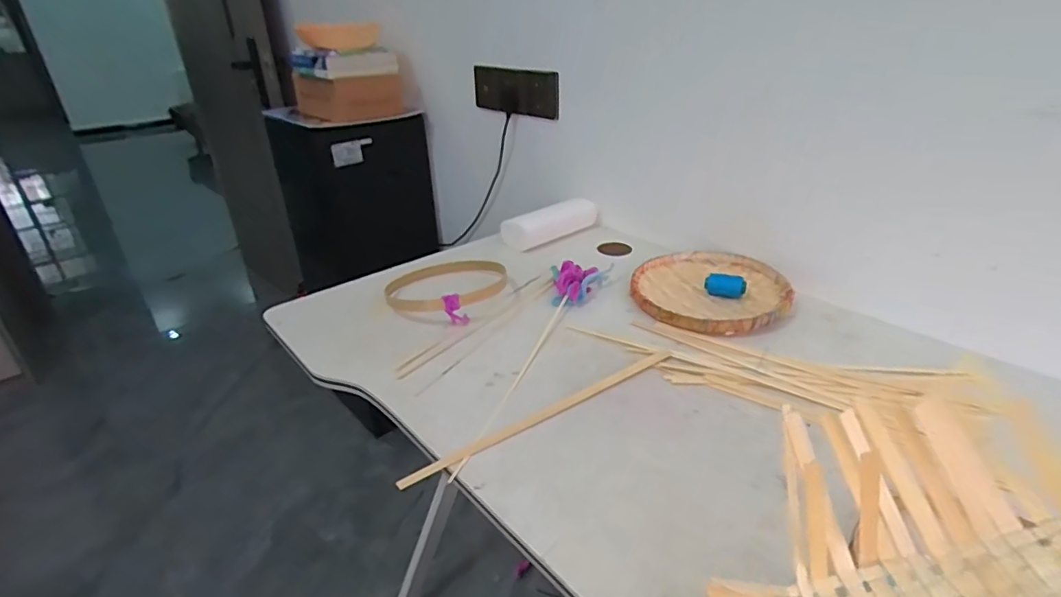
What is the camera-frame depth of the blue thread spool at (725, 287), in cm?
76.0
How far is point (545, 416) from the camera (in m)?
0.557
